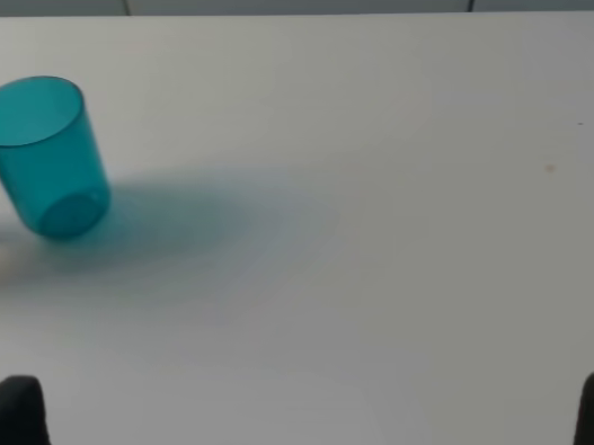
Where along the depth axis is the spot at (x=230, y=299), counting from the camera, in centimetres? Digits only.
42.7
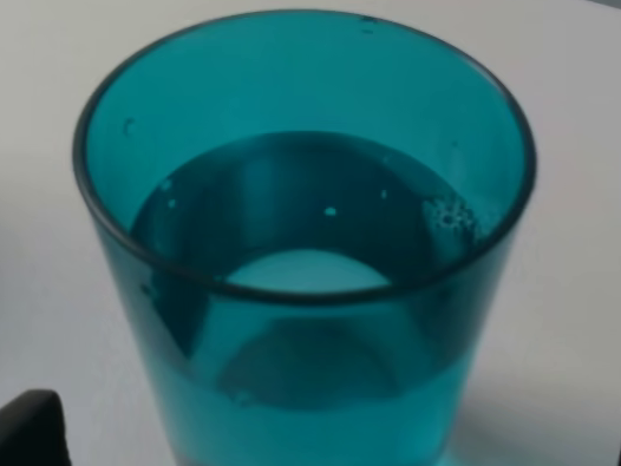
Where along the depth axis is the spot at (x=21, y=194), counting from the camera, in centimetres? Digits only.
23.1
